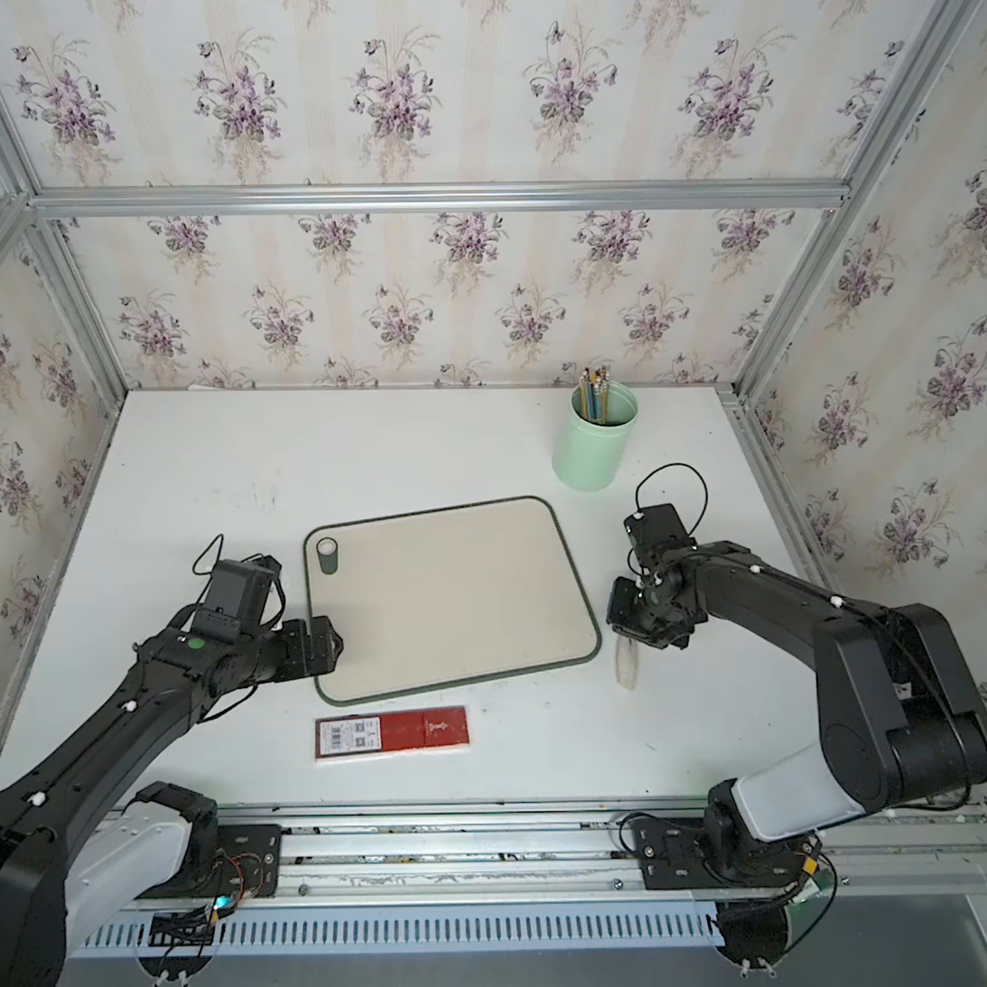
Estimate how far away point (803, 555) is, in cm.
103.3
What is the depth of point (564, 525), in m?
1.05
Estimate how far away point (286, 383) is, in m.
1.26
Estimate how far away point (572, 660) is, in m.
0.89
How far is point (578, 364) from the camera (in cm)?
124.9
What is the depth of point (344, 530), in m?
1.03
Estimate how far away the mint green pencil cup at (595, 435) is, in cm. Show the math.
Endpoints: (577, 488), (613, 382)
Actual span ≈ 18.6 cm
Span in the image = √((613 − 577)² + (488 − 382)²) = 112 px
Focal length ≈ 660 px
Distance = focal length × actual span ÷ span in the image = 660 × 18.6 ÷ 112 = 109.6 cm
